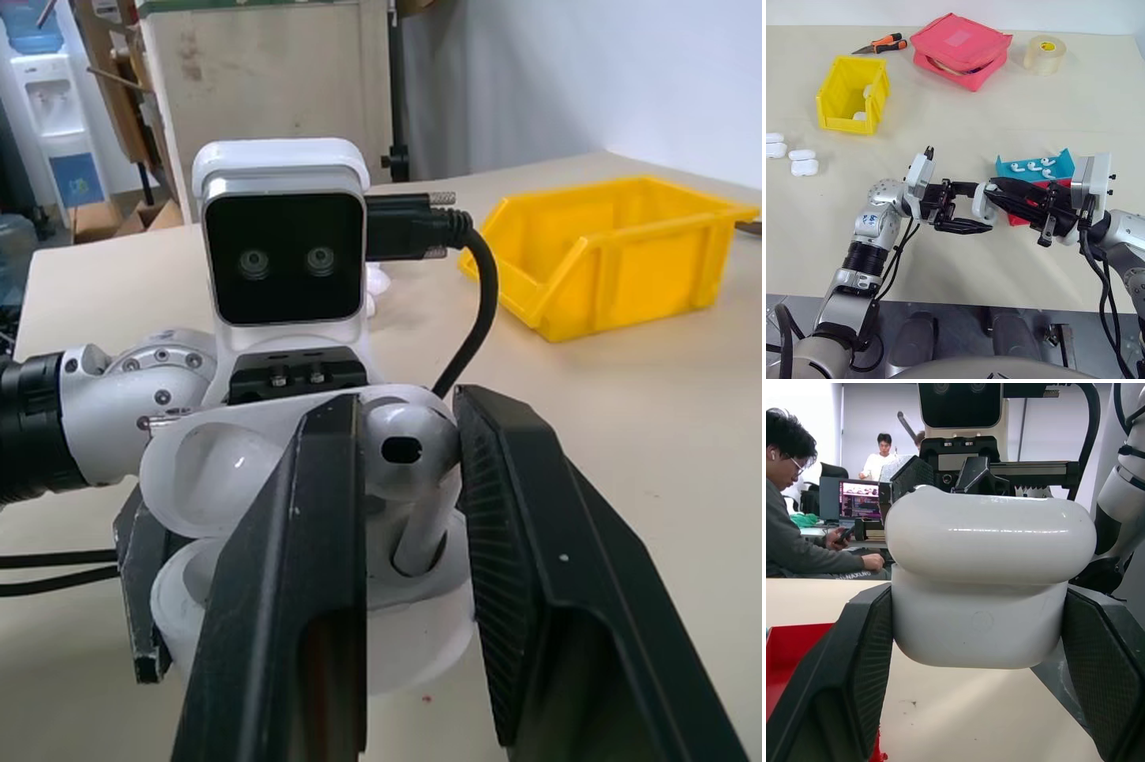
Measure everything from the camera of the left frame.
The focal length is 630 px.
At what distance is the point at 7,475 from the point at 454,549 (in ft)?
0.62

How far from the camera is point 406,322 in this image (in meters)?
0.47

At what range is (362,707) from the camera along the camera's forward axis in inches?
2.56

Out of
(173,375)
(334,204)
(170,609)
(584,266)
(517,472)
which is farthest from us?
(584,266)

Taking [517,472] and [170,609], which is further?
[170,609]

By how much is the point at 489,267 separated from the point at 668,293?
303mm

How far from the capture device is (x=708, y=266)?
43.3 cm

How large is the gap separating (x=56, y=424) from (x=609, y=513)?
21.1cm

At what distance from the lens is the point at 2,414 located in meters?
0.22

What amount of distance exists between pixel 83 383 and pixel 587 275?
30.7 cm

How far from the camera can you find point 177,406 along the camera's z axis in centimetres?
22.5

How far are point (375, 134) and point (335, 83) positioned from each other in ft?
0.35

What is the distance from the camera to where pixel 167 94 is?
2.984 feet

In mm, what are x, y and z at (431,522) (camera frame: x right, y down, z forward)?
(8, 23, 101)

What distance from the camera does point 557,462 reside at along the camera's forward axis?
0.238 ft

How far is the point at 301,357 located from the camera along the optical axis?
173 millimetres

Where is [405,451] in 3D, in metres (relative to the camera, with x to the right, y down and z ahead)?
(0.004, 0.011, 0.095)

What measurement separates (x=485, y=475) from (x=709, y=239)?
1.375ft

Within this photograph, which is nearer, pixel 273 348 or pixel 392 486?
pixel 392 486

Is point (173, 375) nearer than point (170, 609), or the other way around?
point (170, 609)

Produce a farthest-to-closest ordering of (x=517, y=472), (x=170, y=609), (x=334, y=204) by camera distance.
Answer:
(x=334, y=204) → (x=170, y=609) → (x=517, y=472)

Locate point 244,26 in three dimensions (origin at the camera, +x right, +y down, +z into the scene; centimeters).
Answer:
(-20.1, -52.1, 90.9)

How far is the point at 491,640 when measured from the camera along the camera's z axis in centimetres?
7.2
